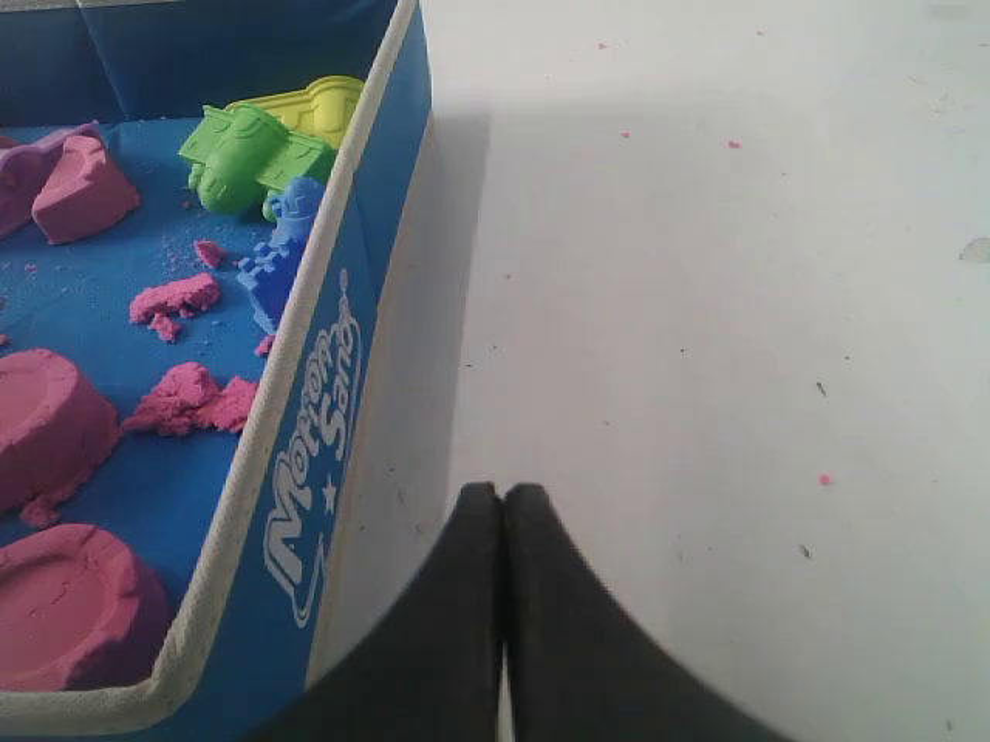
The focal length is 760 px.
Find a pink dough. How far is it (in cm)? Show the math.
Position in the image: (59, 432)
Endpoints: (59, 356), (59, 501)
Size in pixels = 501 − 356 = 145 px
Real size ≈ 5.9 cm
Depth = focal length × real size / size in pixels = 760 × 5.9 / 145 = 30.9 cm
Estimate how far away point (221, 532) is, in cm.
17.0
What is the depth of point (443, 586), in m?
0.09
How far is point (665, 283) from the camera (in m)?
0.35
